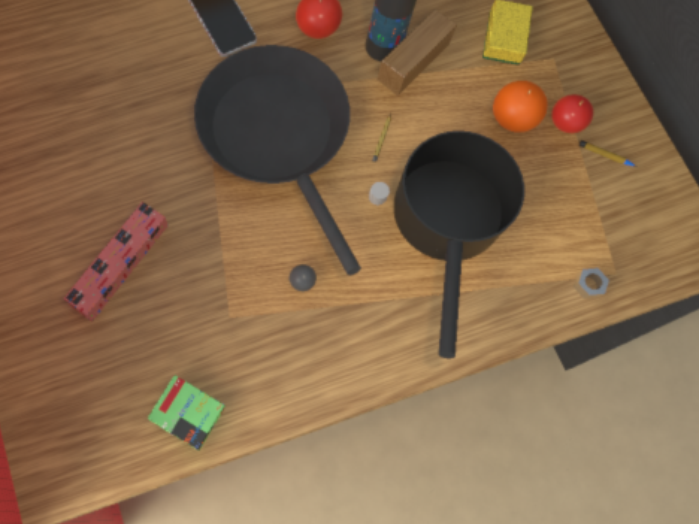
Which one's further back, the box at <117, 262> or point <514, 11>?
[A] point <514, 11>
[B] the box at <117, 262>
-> A
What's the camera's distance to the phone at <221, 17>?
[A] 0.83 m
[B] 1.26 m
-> B
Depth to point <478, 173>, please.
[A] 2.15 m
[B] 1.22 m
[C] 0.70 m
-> B
